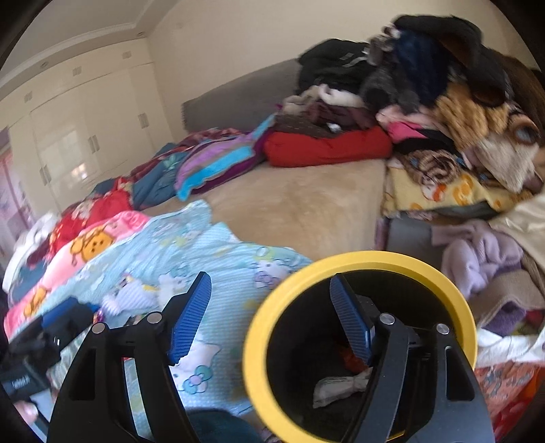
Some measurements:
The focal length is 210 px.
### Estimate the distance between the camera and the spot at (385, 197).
27.1 inches

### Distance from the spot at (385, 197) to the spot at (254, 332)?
26.9 inches

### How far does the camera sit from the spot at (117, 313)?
11.8 inches

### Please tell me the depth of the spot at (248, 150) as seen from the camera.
34.3 inches

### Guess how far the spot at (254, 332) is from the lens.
8.5 inches

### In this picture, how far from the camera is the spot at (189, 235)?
19.6 inches

